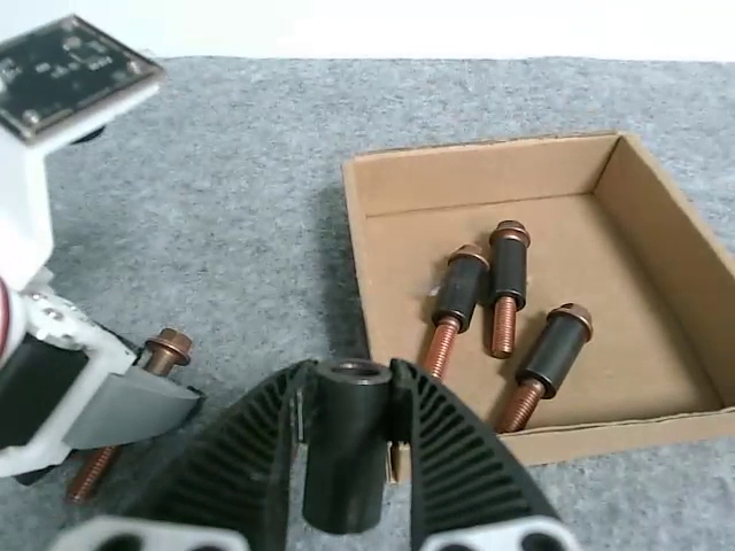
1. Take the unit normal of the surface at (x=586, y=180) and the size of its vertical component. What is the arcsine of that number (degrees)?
3
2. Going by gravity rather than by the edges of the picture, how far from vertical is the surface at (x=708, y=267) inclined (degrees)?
4
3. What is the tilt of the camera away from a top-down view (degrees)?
41
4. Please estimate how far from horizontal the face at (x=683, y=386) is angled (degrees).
0
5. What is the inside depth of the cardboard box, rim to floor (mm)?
39
